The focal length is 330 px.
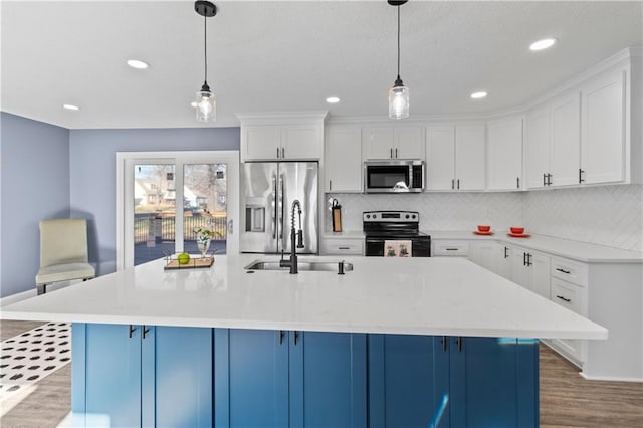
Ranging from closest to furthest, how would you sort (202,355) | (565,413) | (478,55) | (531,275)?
1. (202,355)
2. (565,413)
3. (478,55)
4. (531,275)

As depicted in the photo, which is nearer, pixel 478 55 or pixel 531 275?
pixel 478 55

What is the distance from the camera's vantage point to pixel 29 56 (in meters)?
2.52

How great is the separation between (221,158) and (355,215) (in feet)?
6.70

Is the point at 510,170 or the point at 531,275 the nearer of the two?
the point at 531,275

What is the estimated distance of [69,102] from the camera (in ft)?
12.0

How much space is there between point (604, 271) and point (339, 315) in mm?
2344

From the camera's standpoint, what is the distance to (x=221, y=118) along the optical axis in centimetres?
429

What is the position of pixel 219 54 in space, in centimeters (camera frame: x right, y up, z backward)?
(-76, 118, -248)

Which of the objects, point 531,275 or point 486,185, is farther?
point 486,185

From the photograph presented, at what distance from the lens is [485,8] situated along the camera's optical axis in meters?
1.93

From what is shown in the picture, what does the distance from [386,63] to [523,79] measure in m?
1.38

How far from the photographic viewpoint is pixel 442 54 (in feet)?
8.24

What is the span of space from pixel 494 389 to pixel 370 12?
2.05 metres

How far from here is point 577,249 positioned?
284 cm

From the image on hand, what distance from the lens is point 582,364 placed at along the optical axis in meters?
2.60

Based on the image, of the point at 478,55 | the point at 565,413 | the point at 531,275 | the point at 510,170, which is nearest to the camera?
the point at 565,413

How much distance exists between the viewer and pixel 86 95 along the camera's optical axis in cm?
344

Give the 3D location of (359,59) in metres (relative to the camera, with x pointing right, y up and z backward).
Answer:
(0.29, 1.20, -2.59)

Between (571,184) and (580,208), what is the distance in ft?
1.64

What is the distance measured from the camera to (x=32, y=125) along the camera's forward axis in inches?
170

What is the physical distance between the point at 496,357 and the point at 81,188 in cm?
560

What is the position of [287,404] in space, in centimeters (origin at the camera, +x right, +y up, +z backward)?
(-15, -83, -145)
